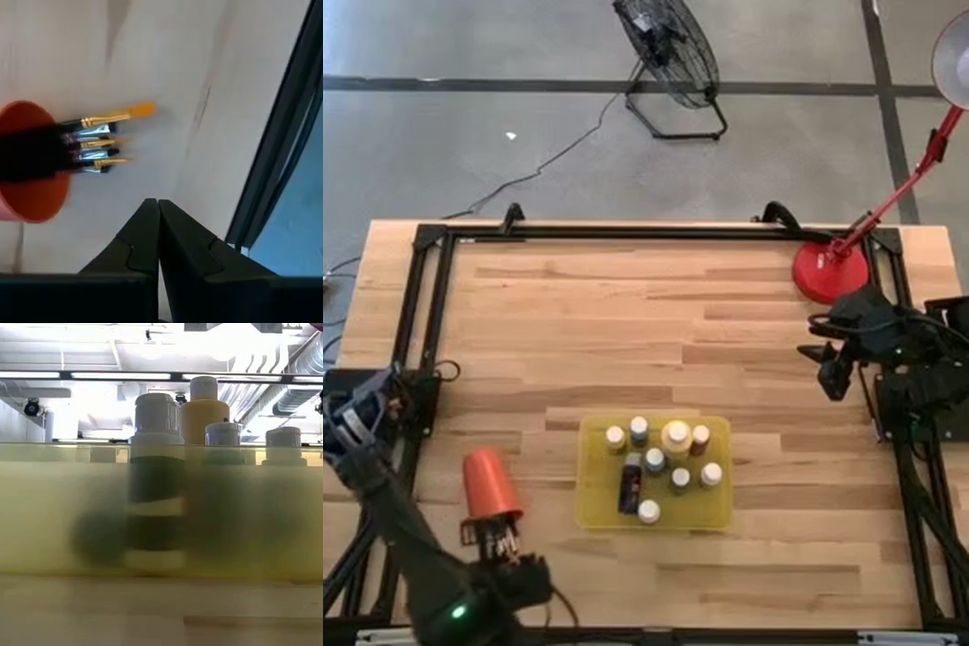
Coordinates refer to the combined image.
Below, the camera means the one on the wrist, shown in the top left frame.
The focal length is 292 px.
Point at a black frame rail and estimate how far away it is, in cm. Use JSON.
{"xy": [279, 134], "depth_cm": 21.5}
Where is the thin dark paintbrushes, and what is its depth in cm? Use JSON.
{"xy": [101, 138], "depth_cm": 23.3}
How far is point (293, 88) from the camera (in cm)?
20.1
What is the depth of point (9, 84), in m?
0.236
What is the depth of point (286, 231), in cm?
75.5
